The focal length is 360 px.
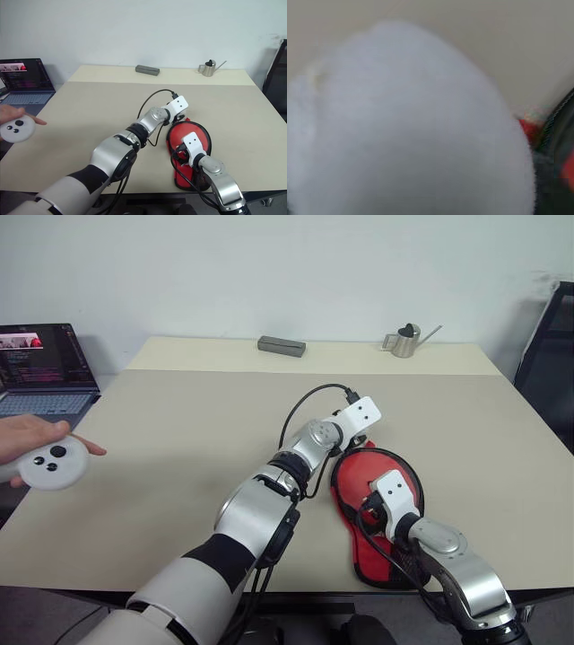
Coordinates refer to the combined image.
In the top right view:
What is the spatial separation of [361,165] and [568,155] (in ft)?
0.33

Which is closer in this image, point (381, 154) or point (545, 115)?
point (381, 154)

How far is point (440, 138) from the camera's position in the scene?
0.06 m

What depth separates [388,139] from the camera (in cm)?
6.0

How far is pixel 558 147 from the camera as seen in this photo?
141 mm

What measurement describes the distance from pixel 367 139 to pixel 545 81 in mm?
118

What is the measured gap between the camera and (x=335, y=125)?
0.200ft

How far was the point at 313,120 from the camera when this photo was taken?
6.4cm

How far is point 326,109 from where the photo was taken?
0.205 ft

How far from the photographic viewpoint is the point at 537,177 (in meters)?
0.07

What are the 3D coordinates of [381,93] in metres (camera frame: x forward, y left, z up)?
(0.063, 0.009, 0.002)

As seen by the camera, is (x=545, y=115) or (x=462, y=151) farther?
(x=545, y=115)

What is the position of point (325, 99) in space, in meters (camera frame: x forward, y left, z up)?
(0.063, 0.019, 0.001)

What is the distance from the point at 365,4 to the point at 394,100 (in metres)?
0.18

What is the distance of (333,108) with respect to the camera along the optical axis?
62 mm

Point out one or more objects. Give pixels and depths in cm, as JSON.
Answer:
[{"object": "white pom-pom", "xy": [406, 174], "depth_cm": 5.9}]
